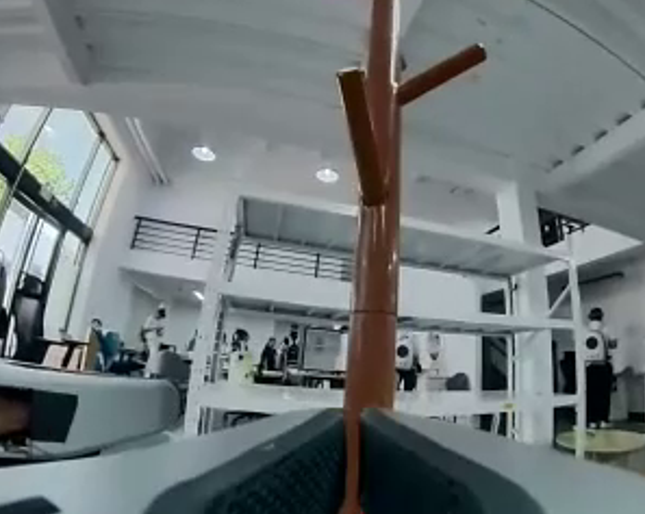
Q: Say how much deeper point (x=200, y=44) sits than point (x=396, y=265).
A: About 1.60 metres.
Q: Tell me whether the coat rack at (x=376, y=174) is closer to the camera than point (x=507, y=148).
A: Yes.
Q: Work out how far point (x=639, y=339) is from the coat rack at (x=376, y=174).
A: About 5.63 metres.
Q: Estimate how far from the lens point (x=441, y=363) is.
A: About 4.53 metres.
